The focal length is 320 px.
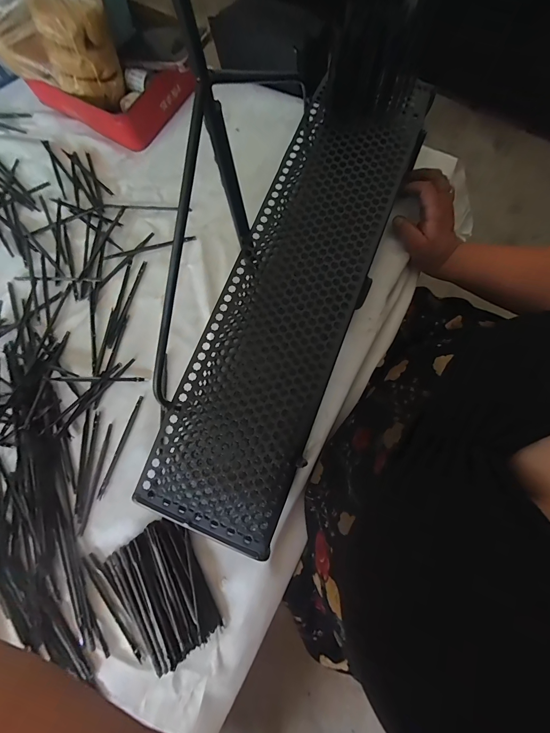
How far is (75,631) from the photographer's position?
365mm

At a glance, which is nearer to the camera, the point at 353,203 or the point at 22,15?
the point at 353,203

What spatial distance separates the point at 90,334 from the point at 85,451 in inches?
6.15

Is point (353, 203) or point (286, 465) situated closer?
point (286, 465)

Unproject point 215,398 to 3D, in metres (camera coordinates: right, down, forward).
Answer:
(-0.061, 0.033, 0.331)

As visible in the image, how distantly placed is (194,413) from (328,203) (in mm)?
283

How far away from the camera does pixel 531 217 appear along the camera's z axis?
979 millimetres

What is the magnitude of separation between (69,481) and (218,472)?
221mm

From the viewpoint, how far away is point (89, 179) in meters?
0.493

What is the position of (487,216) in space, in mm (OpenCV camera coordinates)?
(674, -476, 1023)

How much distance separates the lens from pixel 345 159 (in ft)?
1.263

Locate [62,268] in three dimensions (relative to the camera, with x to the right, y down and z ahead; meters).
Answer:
(-0.305, -0.140, 0.462)

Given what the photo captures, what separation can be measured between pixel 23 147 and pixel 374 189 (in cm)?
55.9

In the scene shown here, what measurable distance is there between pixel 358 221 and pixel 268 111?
0.835 ft

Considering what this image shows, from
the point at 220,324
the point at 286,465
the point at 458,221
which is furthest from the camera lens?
the point at 458,221

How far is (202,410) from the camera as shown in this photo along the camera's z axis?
33.0 centimetres

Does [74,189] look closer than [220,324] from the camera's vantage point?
No

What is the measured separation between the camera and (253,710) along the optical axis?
74.8 centimetres

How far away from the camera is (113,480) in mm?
406

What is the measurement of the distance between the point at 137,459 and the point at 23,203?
432mm

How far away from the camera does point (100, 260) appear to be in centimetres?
45.9

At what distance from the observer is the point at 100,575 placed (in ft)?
1.246

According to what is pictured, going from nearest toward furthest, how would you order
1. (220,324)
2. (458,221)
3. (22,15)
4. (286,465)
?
(286,465) < (220,324) < (22,15) < (458,221)
